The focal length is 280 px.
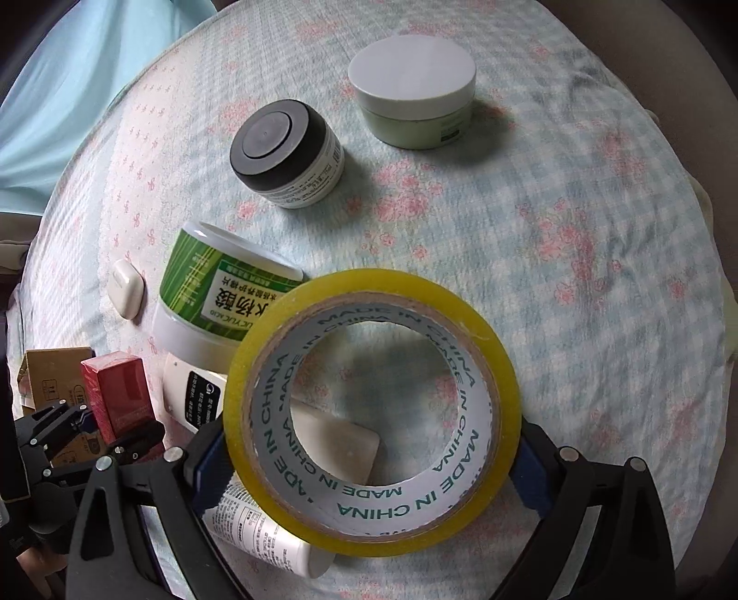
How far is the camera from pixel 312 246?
165 mm

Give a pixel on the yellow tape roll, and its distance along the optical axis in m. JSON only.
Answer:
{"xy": [369, 406], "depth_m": 0.156}

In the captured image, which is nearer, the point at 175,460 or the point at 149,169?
the point at 175,460

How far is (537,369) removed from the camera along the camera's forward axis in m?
0.14

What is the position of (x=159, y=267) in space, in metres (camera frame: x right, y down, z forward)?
(-0.184, -0.042, 0.197)

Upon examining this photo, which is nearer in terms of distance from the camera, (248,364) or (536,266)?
(248,364)

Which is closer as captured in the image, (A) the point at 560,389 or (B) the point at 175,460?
(B) the point at 175,460

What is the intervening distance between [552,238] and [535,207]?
0.02m

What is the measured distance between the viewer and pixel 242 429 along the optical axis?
0.09 meters

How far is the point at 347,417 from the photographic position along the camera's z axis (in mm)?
159

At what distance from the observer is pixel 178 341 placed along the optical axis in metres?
0.11

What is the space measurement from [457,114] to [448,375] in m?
0.15

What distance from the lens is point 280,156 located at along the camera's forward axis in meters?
0.12

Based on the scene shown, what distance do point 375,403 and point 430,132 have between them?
0.519 ft

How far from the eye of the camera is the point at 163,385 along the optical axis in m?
0.18

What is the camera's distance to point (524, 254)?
0.14 metres

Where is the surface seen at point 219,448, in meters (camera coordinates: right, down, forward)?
(-0.051, 0.046, 0.079)

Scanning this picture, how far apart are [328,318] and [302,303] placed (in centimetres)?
1.1
